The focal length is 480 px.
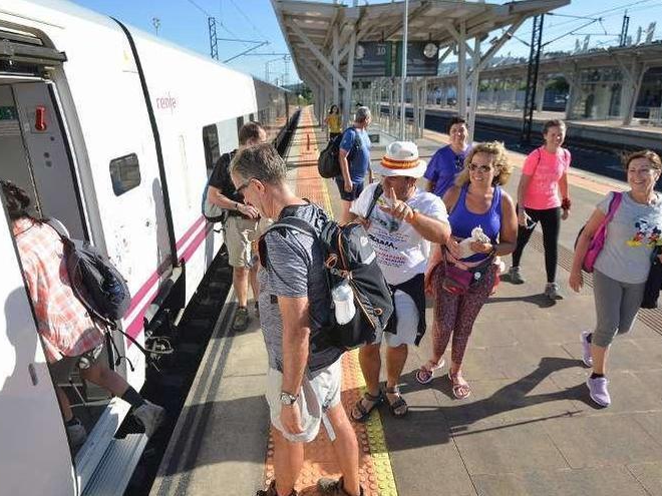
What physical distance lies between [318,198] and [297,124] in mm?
31260

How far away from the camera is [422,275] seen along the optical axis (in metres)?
3.07

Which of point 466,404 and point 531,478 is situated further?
point 466,404

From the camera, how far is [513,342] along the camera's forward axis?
14.5ft

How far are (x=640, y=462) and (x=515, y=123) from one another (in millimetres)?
39295

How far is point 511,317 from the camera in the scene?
4888 millimetres

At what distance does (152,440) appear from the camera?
378 centimetres

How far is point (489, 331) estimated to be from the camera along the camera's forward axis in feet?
15.1

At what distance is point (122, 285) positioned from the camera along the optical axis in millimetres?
2694

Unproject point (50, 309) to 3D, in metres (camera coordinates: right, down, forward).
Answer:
(-1.39, 0.30, 2.35)

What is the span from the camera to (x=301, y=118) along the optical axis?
160ft

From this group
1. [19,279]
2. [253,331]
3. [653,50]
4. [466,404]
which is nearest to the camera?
[19,279]

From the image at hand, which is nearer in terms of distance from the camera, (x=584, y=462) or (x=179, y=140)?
(x=584, y=462)

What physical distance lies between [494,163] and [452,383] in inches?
65.5

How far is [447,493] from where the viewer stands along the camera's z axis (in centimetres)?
277

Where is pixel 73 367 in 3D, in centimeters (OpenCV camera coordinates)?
(-156, 73, 288)

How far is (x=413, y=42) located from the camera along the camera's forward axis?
57.1 feet

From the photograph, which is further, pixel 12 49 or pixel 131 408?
pixel 131 408

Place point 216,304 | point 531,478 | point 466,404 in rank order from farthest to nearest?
point 216,304, point 466,404, point 531,478

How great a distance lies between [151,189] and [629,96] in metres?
35.7

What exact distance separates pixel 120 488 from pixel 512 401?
2.68 m

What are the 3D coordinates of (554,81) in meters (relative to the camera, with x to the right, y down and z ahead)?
(32.82, -24.54, 72.03)

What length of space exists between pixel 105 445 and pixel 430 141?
1949 cm
